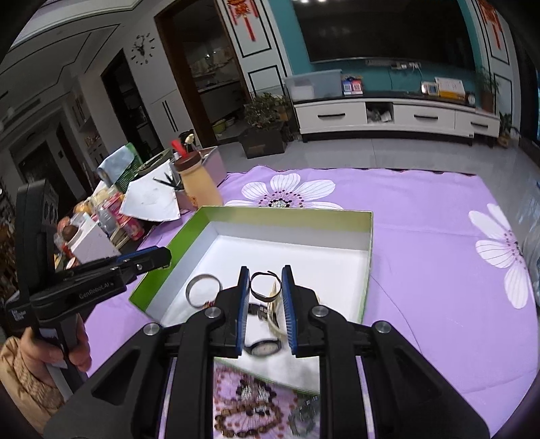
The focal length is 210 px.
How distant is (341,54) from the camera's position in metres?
1.302

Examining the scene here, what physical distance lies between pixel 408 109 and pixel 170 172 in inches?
68.15

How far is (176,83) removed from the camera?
6.674ft

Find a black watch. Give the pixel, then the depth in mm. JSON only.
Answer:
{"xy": [265, 346], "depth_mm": 189}

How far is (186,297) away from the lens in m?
0.291

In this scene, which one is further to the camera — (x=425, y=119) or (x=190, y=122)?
(x=190, y=122)

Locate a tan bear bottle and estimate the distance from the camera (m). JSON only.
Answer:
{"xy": [199, 184], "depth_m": 0.426}

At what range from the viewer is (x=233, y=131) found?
9.878 feet

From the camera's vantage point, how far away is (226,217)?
347mm

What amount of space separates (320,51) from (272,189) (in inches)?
68.07

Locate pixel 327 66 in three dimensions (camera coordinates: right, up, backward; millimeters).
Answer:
(557, 1410, -1471)

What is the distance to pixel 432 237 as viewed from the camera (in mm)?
247

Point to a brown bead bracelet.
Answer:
(250, 419)

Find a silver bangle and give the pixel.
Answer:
(199, 289)

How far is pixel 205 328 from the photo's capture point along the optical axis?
6.5cm

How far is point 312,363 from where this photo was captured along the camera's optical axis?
18.1 centimetres

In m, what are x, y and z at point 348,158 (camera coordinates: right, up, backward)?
(0.597, 0.447, -1.405)

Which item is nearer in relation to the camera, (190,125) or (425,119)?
(425,119)

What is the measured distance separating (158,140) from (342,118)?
274.1 centimetres

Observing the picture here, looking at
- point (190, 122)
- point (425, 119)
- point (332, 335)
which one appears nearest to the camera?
point (332, 335)

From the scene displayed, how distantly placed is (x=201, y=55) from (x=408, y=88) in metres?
3.800
